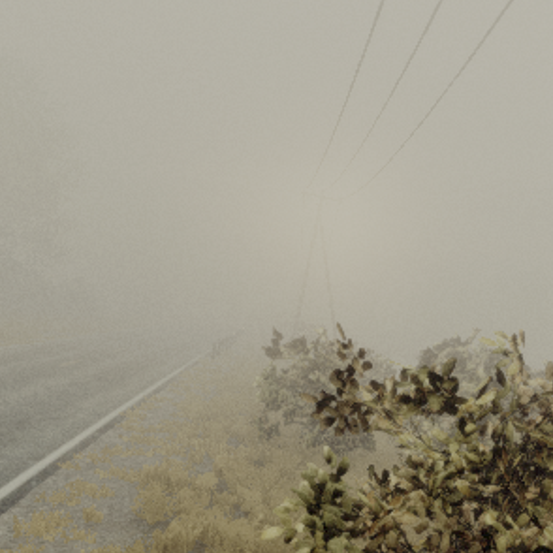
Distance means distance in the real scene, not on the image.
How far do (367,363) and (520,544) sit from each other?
1.81 metres

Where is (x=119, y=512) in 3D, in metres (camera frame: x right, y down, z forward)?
(-2.45, 3.86, 9.81)

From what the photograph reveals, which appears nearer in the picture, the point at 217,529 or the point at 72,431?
the point at 217,529

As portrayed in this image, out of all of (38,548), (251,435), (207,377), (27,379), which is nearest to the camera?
(38,548)

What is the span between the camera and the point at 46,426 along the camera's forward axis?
14257 mm

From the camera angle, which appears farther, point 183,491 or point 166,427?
point 166,427

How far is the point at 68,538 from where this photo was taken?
335 inches

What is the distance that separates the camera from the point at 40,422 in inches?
572

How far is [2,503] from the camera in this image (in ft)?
31.1

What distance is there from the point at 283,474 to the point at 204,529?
2.99 m

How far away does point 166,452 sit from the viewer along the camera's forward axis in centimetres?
1373

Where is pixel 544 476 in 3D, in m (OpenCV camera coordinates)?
(2.11, 1.59, 4.33)

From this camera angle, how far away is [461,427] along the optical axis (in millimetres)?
4234

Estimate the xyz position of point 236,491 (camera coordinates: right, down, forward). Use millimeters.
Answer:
(-715, 4157, 11297)

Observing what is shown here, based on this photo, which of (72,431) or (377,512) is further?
(72,431)

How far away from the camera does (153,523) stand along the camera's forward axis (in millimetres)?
9404

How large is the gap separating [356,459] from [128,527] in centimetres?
624

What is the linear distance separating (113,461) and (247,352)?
2797 cm

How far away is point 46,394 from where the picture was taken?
17.8 m

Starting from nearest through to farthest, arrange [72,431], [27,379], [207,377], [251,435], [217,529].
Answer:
[217,529]
[72,431]
[251,435]
[27,379]
[207,377]

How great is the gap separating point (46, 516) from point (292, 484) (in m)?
4.19
